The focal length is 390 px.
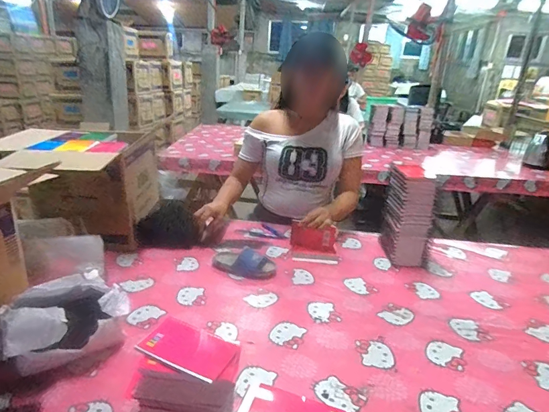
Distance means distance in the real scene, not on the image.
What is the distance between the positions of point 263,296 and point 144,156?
591mm

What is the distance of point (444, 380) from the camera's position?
74.7 cm

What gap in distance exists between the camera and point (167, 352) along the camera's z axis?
1.804 feet

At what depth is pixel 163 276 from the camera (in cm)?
103.6

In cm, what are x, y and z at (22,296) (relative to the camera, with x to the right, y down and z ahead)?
(-47.7, 17.1, 69.7)

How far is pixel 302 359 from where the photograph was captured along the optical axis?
0.76 meters

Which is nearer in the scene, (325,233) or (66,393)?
(66,393)

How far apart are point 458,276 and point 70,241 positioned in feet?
3.43

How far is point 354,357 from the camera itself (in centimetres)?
78.3

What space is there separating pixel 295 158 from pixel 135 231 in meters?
0.58

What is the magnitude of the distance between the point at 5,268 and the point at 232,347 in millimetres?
471

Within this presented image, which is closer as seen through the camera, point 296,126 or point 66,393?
point 66,393

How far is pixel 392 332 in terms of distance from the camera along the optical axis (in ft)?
2.87

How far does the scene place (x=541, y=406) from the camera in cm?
71.0

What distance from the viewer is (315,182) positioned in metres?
1.34

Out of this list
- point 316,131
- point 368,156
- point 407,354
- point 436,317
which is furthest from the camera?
point 368,156

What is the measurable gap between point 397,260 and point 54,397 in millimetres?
920

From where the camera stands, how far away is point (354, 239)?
1305 millimetres

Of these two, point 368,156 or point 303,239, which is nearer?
point 303,239

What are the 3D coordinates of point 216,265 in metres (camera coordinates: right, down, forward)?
(-0.165, 0.167, 1.075)

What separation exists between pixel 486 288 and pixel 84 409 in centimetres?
101.4

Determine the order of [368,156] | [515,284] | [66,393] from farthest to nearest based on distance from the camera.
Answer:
1. [368,156]
2. [515,284]
3. [66,393]

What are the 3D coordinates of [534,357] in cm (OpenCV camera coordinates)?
(53.4, 31.2, 83.5)
